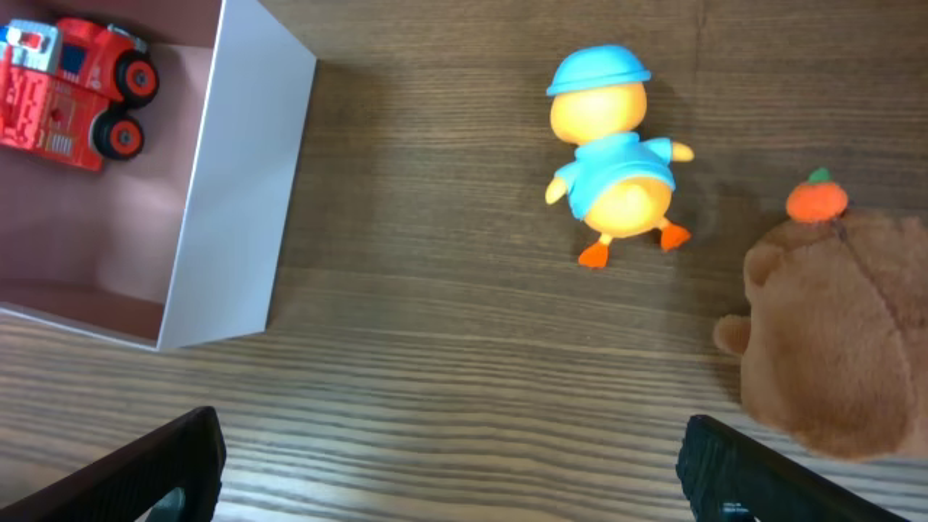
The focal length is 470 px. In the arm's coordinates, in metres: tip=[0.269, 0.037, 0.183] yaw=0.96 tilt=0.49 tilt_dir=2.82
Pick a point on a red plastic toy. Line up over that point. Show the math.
Red plastic toy: at (79, 74)
Where the gripper would land: (509, 330)
Gap right in the image ~ -0.266 m
Gap up in the image ~ 0.155 m
Image right, in the arm's axes = (cos(yaw), sin(yaw)) = (cos(0.96), sin(0.96)) = (0.574, 0.819)
Image up, in the arm's axes = (-sin(yaw), cos(yaw)) = (-0.819, 0.574)
Move = gap right * image right + gap up * image up = -0.266 * (0.574, 0.819) + 0.155 * (-0.819, 0.574) = (-0.280, -0.129) m
New position = tip + move = (0.269, 0.037) + (-0.280, -0.129) = (-0.011, -0.092) m
Length of the move = sqrt((-0.280)**2 + (-0.129)**2) = 0.308 m
Lined up before the move (within 0.02 m)? 0.308 >= 0.02, so no
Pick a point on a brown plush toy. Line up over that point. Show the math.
Brown plush toy: at (830, 341)
Where the gripper would land: (509, 330)
Gap right in the image ~ 0.138 m
Gap up in the image ~ 0.006 m (measured in the arm's xy plane; from this camera angle, the point appears below the landing spot)
Image right, in the arm's axes = (cos(yaw), sin(yaw)) = (cos(0.96), sin(0.96)) = (0.574, 0.819)
Image up, in the arm's axes = (-sin(yaw), cos(yaw)) = (-0.819, 0.574)
Move = gap right * image right + gap up * image up = 0.138 * (0.574, 0.819) + 0.006 * (-0.819, 0.574) = (0.074, 0.116) m
New position = tip + move = (0.269, 0.037) + (0.074, 0.116) = (0.343, 0.153) m
Length of the move = sqrt(0.074**2 + 0.116**2) = 0.138 m
Lined up before the move (within 0.02 m)? 0.138 >= 0.02, so no
